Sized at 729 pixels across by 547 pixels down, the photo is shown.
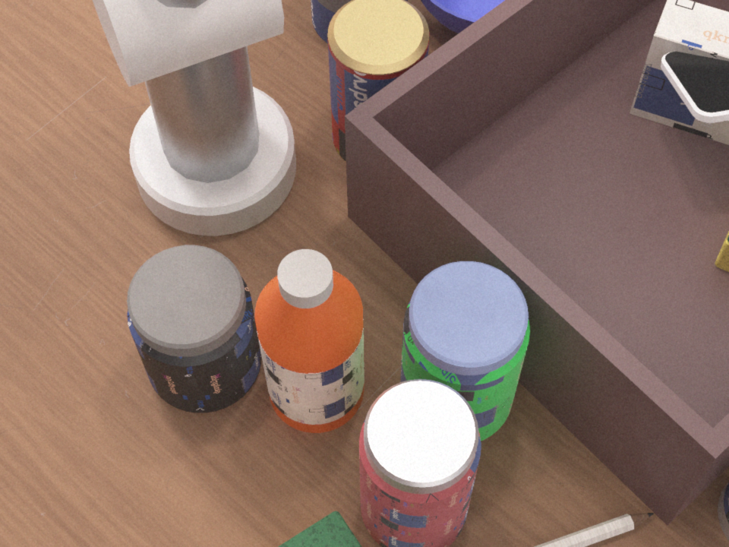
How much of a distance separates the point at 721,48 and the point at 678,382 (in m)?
0.23

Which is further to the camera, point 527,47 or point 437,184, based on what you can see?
point 527,47

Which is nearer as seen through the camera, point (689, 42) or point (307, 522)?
point (307, 522)

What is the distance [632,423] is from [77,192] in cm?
42.4

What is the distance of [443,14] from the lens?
0.89 m

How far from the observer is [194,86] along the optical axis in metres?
0.74

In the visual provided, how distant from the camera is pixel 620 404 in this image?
69.8 cm

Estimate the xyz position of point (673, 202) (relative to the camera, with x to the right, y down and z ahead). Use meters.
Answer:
(0.219, -0.050, 0.861)

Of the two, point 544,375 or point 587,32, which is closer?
point 544,375

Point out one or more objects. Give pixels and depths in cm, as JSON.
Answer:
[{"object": "bottle", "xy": [311, 343], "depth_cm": 68.0}]

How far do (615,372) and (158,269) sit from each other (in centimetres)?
27.4

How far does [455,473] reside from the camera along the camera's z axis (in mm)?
632

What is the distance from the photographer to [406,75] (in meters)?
0.77

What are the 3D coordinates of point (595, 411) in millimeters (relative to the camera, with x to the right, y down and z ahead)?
(139, 83, 731)

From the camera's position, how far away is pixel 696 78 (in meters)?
0.80

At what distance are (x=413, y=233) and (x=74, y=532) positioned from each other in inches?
11.15

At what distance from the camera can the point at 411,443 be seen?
0.64 m

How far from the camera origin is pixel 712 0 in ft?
3.12
